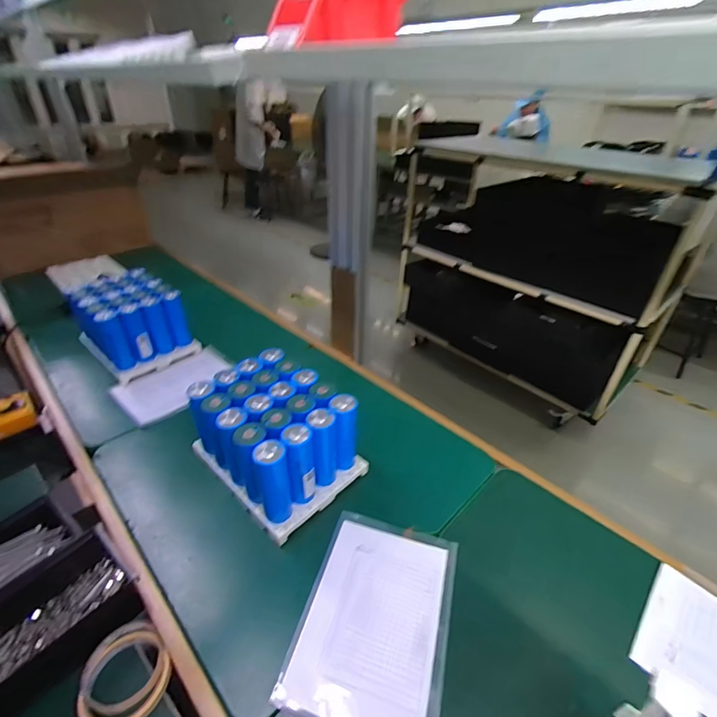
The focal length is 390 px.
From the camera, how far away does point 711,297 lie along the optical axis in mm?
2104

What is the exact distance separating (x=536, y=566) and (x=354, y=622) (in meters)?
0.261

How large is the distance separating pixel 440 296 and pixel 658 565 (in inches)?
72.02

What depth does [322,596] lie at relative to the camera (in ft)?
1.580

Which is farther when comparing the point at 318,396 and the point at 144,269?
the point at 144,269

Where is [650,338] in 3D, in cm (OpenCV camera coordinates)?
(151.5, -10.2, 202.6)

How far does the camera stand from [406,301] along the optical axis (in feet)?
7.755

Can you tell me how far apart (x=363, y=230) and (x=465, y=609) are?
62.9 cm

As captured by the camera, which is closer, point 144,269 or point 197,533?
point 197,533

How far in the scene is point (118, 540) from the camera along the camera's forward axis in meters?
0.511

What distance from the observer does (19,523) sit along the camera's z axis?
21.09 inches

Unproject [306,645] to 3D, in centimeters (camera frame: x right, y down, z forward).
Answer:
(-5.8, 32.3, 44.0)

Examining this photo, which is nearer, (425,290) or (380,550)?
(380,550)

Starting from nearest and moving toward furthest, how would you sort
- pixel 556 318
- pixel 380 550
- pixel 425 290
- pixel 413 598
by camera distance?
pixel 413 598 → pixel 380 550 → pixel 556 318 → pixel 425 290

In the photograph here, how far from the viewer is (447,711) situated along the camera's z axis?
39.5 cm

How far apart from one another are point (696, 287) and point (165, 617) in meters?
2.631

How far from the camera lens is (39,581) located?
47.0 centimetres

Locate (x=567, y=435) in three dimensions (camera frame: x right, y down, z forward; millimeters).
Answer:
(1097, 406, 2049)

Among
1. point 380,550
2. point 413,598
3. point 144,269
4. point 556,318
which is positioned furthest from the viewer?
point 556,318

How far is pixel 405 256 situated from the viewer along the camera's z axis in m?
2.216

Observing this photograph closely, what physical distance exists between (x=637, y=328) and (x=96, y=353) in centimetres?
177.0

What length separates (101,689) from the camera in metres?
0.441

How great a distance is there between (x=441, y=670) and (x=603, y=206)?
8.169 feet
